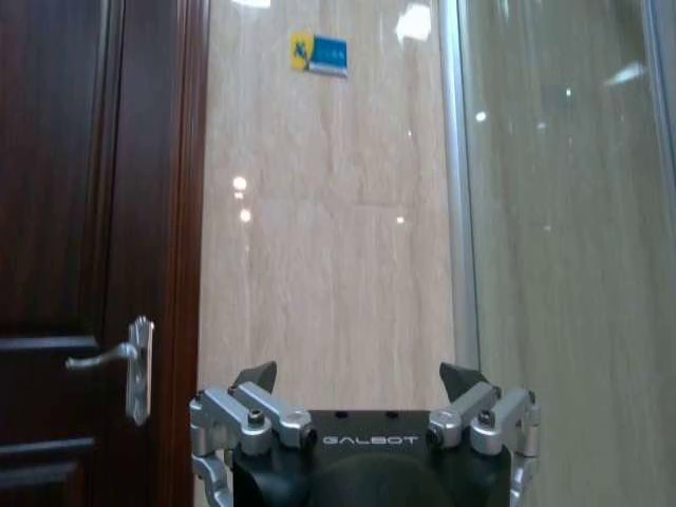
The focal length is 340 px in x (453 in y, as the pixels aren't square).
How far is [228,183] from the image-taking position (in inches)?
25.73

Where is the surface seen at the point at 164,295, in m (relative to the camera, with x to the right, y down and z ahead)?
(-0.306, 0.053, 0.591)

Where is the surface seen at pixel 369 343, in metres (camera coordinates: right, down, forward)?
(0.056, 0.132, 0.681)

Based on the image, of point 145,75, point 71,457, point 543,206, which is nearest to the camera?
point 71,457

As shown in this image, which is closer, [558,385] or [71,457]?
[71,457]

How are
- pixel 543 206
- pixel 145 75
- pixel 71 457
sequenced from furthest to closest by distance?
pixel 543 206 > pixel 145 75 > pixel 71 457

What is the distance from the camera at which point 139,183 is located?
2.287ft

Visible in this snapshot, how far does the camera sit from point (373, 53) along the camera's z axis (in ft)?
2.491

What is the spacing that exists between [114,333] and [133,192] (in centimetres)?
21.2

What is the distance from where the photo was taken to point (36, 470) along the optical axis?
60.9cm

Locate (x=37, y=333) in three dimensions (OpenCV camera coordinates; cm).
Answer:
(-56.4, 11.0, 63.1)

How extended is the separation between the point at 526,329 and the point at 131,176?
890 millimetres

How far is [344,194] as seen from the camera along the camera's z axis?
0.707 metres

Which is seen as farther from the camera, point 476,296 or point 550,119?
point 550,119

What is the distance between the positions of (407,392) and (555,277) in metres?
0.409

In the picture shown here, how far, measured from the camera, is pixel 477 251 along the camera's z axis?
0.703m

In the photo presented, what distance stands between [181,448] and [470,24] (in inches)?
33.69

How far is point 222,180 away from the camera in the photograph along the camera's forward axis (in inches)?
25.64

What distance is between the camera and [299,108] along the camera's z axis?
707 millimetres

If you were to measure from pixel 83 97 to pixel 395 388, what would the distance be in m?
0.760

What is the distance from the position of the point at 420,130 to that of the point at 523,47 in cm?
35.8

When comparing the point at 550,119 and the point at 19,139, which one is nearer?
the point at 19,139

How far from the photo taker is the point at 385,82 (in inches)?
29.95
